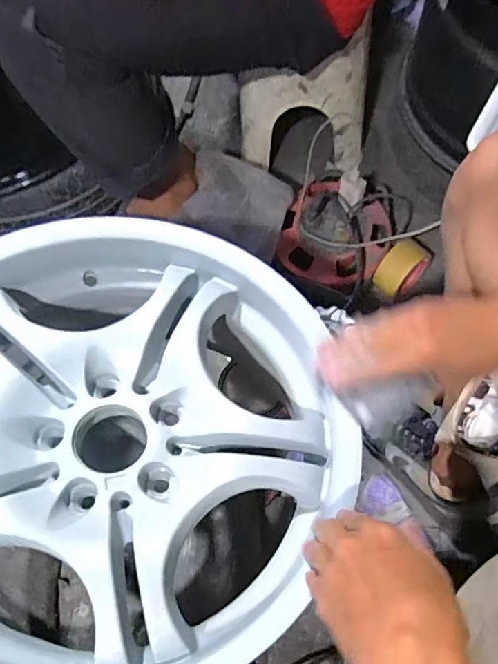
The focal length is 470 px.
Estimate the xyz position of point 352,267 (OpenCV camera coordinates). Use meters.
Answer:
(0.181, -0.094, 0.838)

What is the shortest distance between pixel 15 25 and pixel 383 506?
0.741 meters

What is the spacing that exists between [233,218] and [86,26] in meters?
0.332

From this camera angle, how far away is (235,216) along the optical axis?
89.0 centimetres

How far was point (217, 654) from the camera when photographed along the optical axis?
0.337m

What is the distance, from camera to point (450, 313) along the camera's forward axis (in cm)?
39.3

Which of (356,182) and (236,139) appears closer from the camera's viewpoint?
(356,182)

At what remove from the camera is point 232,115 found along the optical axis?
1.111 meters

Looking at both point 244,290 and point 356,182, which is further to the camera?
point 356,182

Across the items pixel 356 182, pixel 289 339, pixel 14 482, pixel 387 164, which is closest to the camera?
pixel 14 482

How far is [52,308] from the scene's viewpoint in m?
0.574

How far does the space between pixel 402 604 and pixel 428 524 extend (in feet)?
1.783

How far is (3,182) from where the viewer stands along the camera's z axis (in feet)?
2.951

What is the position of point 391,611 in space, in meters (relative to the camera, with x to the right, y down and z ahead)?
(0.075, 0.146, 0.212)

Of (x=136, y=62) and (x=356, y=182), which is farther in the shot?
(x=356, y=182)

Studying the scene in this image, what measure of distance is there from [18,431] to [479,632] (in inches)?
18.43

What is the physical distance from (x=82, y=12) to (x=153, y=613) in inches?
24.80

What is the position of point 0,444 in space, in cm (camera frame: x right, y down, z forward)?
(-22.5, 10.9, 42.9)

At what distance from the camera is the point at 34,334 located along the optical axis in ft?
1.578

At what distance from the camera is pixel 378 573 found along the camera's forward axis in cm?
23.7

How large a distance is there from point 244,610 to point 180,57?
0.687 metres

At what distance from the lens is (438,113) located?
0.956 metres

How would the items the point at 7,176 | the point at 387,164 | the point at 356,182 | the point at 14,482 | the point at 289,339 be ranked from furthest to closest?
the point at 387,164
the point at 7,176
the point at 356,182
the point at 289,339
the point at 14,482
